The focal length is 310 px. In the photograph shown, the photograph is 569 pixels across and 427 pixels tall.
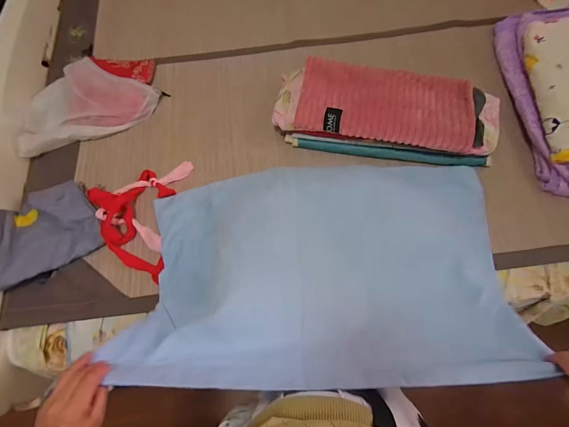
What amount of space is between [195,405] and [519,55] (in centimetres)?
138.1

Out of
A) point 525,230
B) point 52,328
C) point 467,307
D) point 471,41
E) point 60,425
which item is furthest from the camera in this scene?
point 471,41

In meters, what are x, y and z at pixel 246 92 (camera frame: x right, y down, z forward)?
(-0.110, -0.342, 0.881)

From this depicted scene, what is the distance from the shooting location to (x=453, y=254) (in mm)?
590

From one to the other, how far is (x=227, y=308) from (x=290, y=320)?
112 mm

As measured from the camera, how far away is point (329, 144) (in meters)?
0.794

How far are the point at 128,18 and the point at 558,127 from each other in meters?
1.234

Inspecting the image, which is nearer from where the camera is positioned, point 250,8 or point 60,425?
point 60,425

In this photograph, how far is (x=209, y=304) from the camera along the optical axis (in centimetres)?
55.3

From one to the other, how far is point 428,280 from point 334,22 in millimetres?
829

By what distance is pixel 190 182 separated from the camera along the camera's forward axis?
2.562ft

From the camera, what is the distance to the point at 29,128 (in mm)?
769

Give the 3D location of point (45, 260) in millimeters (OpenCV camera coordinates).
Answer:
(-529, 105, 668)

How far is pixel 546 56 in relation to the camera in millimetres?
761

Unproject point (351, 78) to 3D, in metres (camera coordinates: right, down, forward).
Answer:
(0.163, -0.327, 0.760)

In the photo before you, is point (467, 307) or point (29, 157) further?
point (29, 157)

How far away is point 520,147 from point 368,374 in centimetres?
70.1

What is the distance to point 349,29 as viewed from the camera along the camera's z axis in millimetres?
968

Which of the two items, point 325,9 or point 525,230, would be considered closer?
point 525,230

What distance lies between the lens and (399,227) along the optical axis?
63.9cm

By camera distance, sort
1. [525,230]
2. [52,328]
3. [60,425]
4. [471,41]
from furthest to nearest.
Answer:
[471,41] > [525,230] > [52,328] > [60,425]

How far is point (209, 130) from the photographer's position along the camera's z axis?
2.770 ft

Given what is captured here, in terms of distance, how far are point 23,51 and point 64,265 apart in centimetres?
62.4
